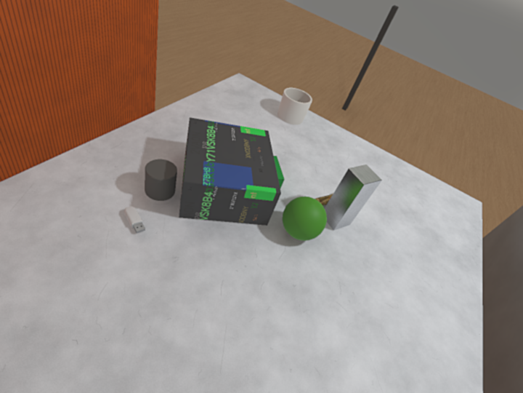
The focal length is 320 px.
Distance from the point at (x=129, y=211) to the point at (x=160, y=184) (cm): 5.5 cm
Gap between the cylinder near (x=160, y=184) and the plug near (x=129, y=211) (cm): 3.2 cm
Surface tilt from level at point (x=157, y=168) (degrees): 0°
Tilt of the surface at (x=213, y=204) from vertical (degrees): 0°
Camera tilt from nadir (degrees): 47°
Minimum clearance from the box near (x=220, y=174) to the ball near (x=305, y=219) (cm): 1.6 cm
